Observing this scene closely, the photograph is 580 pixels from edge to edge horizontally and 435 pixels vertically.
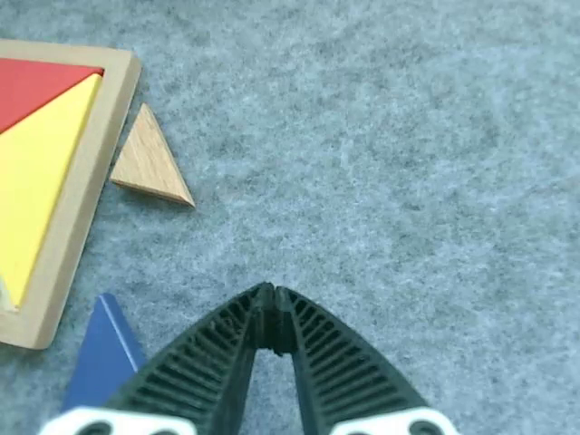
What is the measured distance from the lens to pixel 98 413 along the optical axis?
2.89 inches

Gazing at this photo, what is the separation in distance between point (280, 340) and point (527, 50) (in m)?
0.143

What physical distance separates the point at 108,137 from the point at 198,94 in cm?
4.0

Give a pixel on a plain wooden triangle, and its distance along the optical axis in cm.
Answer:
[149,163], 15.5 cm

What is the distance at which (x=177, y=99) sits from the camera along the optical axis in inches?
6.75

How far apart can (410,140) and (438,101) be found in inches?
0.76

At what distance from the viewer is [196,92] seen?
0.171m

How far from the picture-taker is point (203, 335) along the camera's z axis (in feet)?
0.322

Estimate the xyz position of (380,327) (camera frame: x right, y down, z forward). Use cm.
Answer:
(2.7, 3.7, 13.8)

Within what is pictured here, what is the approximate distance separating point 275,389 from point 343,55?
13.0 centimetres

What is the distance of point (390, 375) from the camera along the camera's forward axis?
87 millimetres

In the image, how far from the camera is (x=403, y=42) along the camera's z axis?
166mm

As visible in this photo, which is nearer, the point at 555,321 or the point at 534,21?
the point at 555,321

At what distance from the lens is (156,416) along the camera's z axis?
0.076 metres

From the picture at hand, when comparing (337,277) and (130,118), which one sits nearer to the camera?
(337,277)

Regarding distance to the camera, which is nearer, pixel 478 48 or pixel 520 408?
pixel 520 408

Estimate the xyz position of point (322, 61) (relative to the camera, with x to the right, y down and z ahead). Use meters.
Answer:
(0.009, -0.064, 0.168)

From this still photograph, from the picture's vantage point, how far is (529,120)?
0.149 metres
